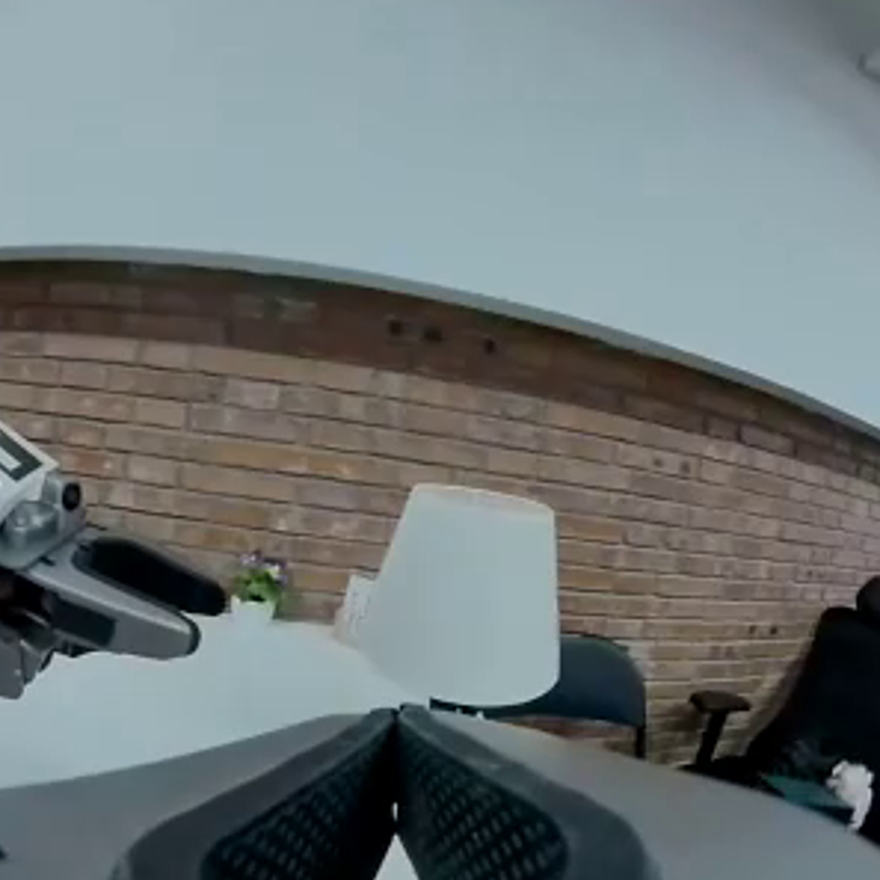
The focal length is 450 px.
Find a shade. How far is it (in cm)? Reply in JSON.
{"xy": [460, 608], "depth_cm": 38.5}
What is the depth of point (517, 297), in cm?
73.5
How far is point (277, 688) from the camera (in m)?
0.665
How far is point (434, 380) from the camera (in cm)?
87.5
